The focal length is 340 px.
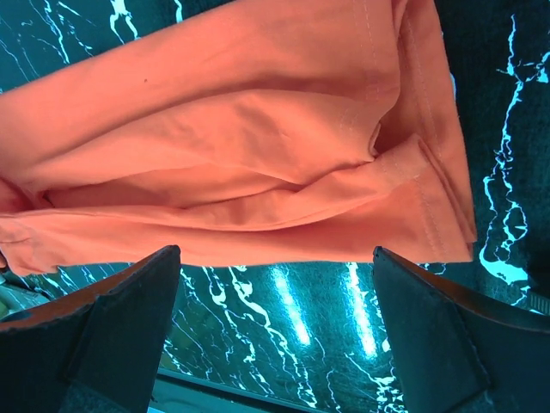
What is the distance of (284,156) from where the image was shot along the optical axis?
0.686 feet

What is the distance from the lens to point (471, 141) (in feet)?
0.587

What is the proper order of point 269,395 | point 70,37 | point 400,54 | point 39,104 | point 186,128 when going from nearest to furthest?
1. point 400,54
2. point 186,128
3. point 70,37
4. point 39,104
5. point 269,395

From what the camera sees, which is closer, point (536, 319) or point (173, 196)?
point (536, 319)

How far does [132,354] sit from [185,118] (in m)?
0.160

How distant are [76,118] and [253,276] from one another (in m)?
0.208

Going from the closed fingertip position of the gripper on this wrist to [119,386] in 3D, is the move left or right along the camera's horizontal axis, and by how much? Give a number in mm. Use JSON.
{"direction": "left", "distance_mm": 42}

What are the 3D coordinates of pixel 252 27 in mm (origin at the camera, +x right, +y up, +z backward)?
(-15, 102, -187)

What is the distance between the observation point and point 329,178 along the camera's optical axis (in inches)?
7.58

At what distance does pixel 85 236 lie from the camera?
338 mm

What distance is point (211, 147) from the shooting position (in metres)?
0.221

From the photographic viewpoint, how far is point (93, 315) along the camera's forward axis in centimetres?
7.9

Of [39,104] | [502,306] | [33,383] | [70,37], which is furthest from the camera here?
[39,104]

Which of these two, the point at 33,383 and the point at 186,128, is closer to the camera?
the point at 33,383

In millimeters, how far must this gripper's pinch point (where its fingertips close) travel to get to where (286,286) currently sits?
165

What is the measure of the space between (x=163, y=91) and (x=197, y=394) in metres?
0.497

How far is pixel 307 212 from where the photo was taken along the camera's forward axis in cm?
21.8

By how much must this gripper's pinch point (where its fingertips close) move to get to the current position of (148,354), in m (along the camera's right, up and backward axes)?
(-0.042, -0.029, 0.037)

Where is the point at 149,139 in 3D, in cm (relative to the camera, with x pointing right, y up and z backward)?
(-9.2, 5.0, -23.8)

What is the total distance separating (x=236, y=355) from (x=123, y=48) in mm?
354

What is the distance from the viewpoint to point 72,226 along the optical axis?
0.333m

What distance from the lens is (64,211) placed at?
1.047 feet

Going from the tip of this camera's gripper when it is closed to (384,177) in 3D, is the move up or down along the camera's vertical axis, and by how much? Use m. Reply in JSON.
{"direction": "up", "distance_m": 0.037}

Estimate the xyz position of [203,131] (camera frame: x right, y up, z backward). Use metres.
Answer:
(-0.049, 0.051, -0.219)

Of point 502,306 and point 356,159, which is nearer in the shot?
point 502,306

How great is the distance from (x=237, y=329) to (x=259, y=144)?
250 mm
